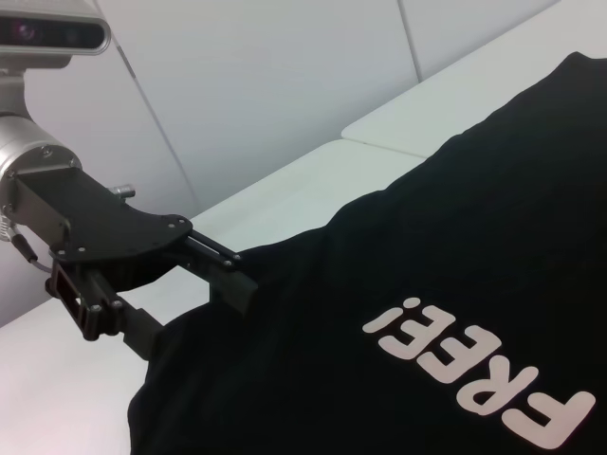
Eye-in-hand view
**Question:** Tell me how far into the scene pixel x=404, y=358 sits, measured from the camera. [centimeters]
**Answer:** About 40.3 centimeters

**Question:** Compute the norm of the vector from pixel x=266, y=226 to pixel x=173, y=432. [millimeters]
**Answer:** About 293 millimeters

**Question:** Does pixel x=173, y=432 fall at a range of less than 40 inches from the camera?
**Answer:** Yes

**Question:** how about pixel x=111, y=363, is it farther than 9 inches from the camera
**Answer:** Yes

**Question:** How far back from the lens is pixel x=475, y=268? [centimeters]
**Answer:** About 45.8 centimeters

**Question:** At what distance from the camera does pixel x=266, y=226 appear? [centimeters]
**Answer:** About 65.8 centimeters

